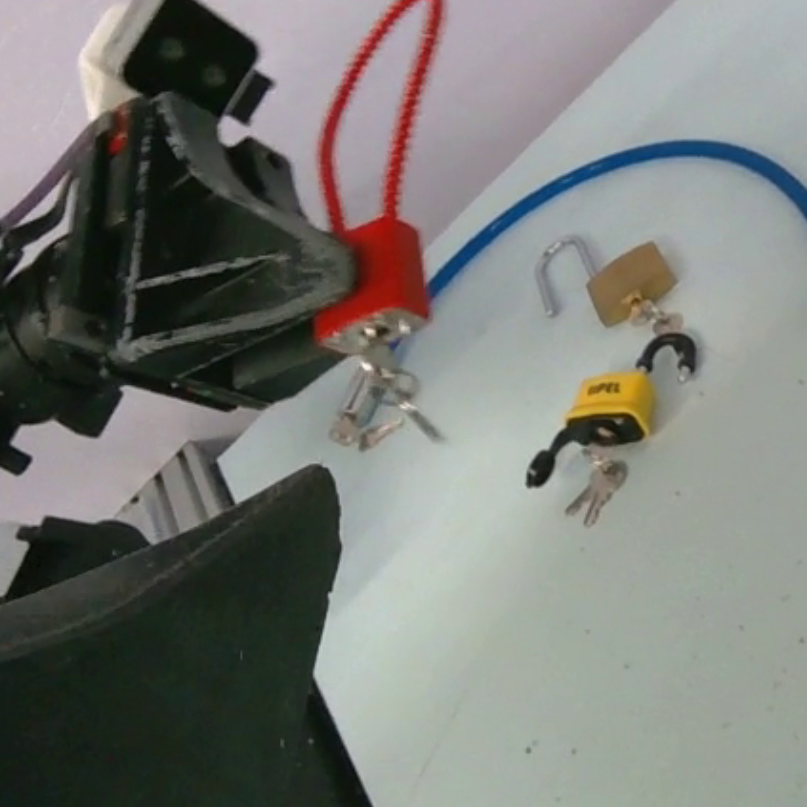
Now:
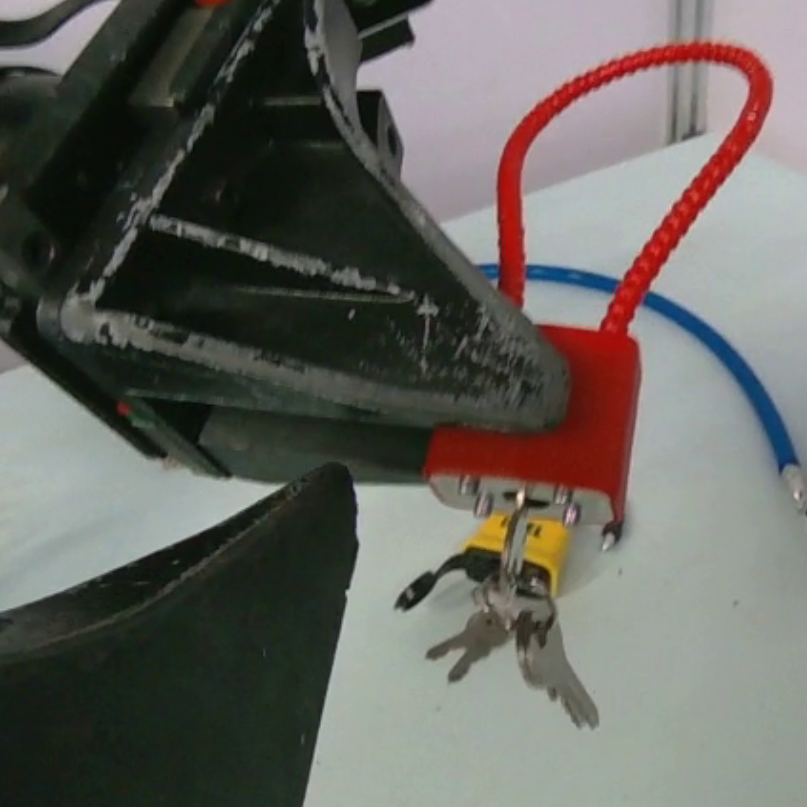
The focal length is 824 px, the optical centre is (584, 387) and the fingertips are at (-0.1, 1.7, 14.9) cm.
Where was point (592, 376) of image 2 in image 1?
[368, 249]
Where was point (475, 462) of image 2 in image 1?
[335, 323]
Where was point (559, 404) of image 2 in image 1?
[349, 273]
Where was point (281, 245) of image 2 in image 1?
[200, 264]
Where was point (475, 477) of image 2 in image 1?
[341, 331]
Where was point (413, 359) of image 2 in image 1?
[282, 288]
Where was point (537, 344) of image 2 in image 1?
[332, 247]
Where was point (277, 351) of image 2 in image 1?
[218, 318]
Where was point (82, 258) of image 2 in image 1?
[117, 321]
